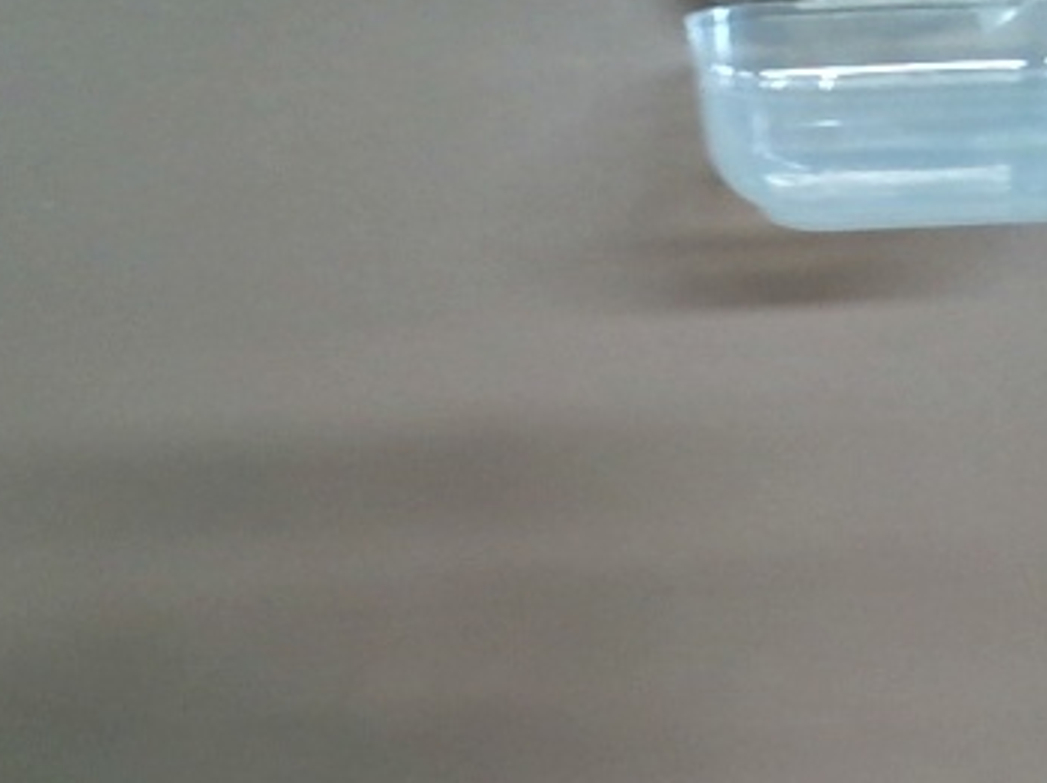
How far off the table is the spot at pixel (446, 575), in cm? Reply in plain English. Relative to the table, the height of the spot at pixel (446, 575) is 0.0 cm.
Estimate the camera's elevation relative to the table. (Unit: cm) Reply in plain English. The camera is 33.6 cm above the table.
